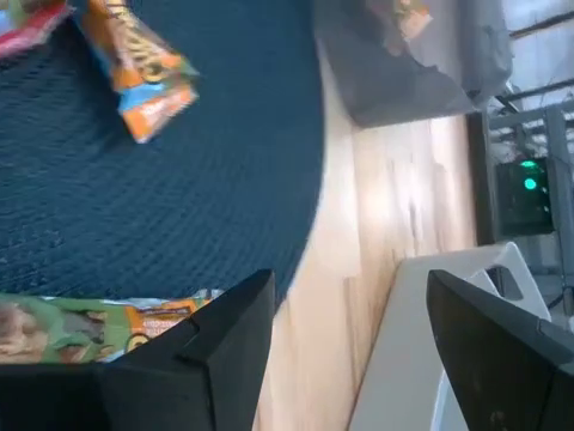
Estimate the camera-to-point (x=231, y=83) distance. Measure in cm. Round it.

roughly 20 cm

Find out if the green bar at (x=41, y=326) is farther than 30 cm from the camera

no

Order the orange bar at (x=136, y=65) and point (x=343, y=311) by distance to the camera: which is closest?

the orange bar at (x=136, y=65)

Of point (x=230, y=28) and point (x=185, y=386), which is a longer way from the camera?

point (x=230, y=28)

